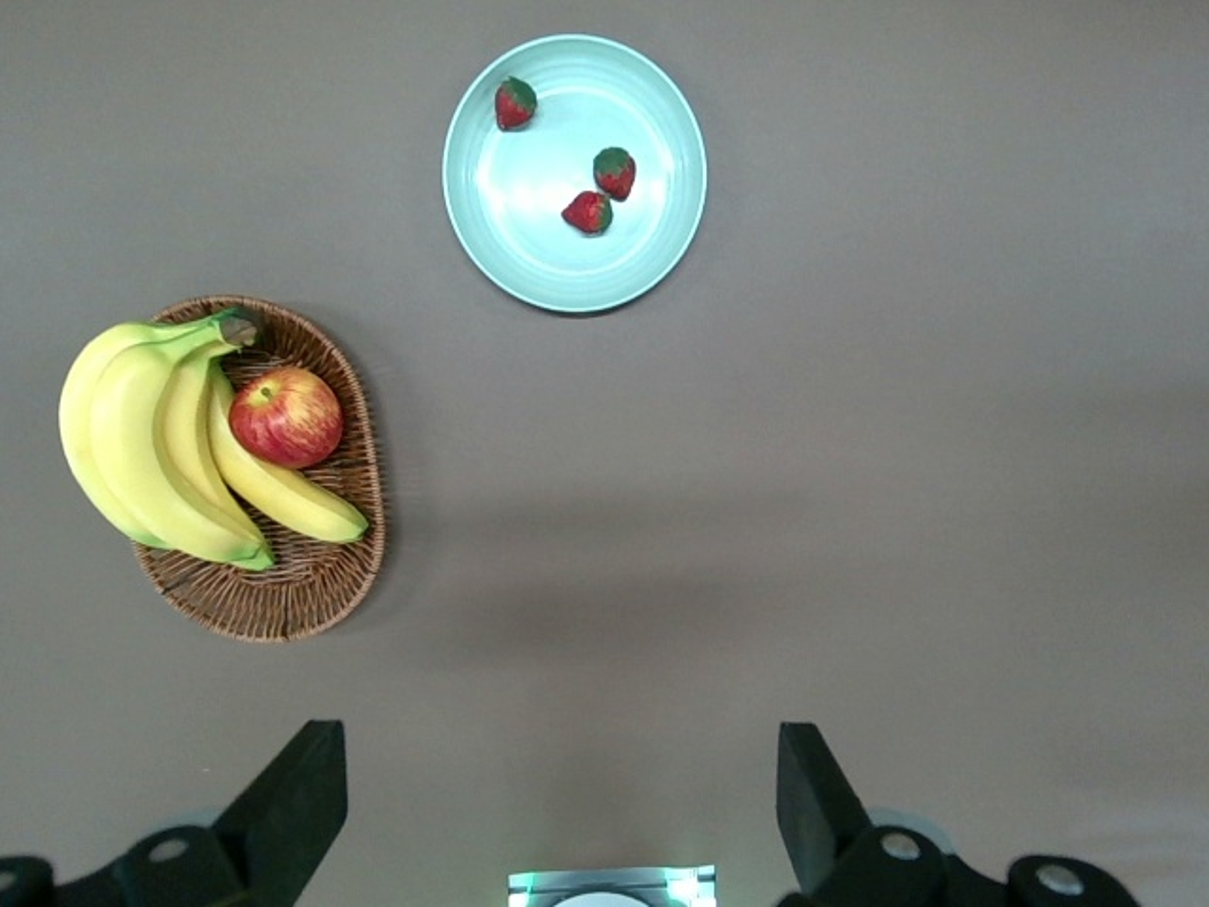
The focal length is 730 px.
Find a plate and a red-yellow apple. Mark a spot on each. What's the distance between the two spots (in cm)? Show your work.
Plate: at (601, 95), depth ≈ 55.5 cm
Red-yellow apple: at (288, 420), depth ≈ 52.9 cm
Offset in the image plane ≈ 33.7 cm
Depth offset = 55.5 - 52.9 = 2.6 cm
Straight-line distance = sqrt(offset in the image plane^2 + depth offset^2) = sqrt(33.7^2 + 2.6^2) = 33.8 cm
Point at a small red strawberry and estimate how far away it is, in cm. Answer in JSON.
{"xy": [514, 95], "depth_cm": 52.9}
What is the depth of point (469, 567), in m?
0.626
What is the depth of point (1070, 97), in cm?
56.8
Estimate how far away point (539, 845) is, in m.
0.677
